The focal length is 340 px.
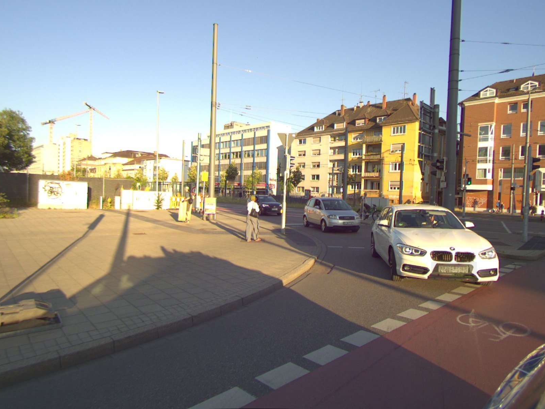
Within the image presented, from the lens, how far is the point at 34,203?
21704 millimetres

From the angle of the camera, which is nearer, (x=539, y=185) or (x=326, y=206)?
(x=326, y=206)

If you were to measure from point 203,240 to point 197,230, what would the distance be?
9.18 feet

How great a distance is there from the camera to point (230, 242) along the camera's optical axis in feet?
35.2

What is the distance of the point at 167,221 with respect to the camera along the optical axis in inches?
654

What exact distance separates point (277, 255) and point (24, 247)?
6544 mm

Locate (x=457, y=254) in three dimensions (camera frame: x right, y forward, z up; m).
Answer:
(3.24, 6.14, -0.85)

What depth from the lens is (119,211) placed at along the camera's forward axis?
68.6 feet

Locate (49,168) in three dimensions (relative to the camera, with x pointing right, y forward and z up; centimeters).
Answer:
(-1545, 2259, 240)

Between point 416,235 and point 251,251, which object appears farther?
point 251,251

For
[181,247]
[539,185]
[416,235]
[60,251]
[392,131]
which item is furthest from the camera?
[392,131]

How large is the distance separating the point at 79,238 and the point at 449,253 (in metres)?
10.4

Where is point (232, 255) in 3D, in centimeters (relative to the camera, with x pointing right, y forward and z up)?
(-99, 839, -121)

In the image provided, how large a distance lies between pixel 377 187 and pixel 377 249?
62021mm

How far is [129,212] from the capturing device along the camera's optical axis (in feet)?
66.9

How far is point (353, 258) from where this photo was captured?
8.94m

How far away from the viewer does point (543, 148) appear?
55.5 metres

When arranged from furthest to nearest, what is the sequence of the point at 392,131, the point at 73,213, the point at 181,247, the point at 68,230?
the point at 392,131, the point at 73,213, the point at 68,230, the point at 181,247

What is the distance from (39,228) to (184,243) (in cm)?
666

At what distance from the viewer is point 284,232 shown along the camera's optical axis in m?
14.2

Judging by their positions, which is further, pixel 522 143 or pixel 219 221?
pixel 522 143

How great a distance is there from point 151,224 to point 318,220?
25.4 ft

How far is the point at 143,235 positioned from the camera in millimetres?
11985
